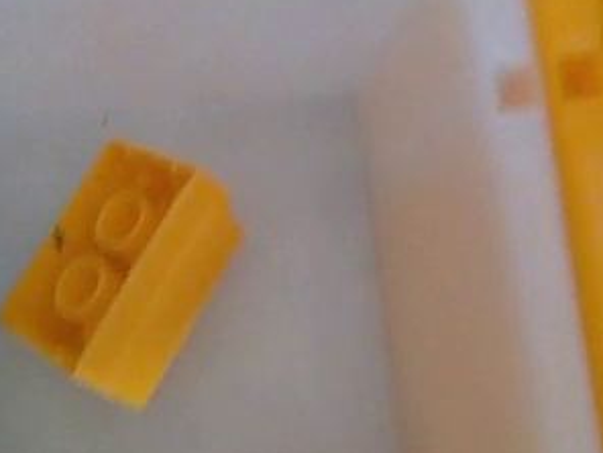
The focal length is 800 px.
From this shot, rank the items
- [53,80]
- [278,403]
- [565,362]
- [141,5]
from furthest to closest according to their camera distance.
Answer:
1. [278,403]
2. [53,80]
3. [141,5]
4. [565,362]

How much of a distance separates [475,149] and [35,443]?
0.393ft

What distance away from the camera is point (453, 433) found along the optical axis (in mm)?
157

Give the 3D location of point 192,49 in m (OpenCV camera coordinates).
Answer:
(-0.023, -0.036, 0.164)

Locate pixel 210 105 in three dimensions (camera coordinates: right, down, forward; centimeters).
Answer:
(-2.2, -2.9, 19.5)

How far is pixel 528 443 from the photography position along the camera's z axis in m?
0.122

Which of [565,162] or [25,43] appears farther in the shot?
[25,43]

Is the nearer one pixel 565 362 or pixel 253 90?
pixel 565 362

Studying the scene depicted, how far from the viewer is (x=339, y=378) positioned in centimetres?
19.3

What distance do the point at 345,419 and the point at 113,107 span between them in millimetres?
93

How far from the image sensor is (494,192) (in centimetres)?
12.5

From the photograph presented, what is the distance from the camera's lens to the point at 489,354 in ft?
0.438

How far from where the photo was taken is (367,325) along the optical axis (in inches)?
7.70

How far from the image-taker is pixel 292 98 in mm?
200

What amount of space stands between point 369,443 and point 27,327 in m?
0.085

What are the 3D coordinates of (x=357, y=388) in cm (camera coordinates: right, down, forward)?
(1.3, 3.9, 19.3)

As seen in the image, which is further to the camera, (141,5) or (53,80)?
(53,80)

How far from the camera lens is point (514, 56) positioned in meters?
0.128

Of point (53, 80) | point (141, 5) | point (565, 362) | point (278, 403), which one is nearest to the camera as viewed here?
point (565, 362)

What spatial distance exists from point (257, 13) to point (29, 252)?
0.081 meters

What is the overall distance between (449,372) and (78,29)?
0.315ft

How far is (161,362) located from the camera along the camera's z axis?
163 millimetres

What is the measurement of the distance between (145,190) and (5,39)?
4.1 cm
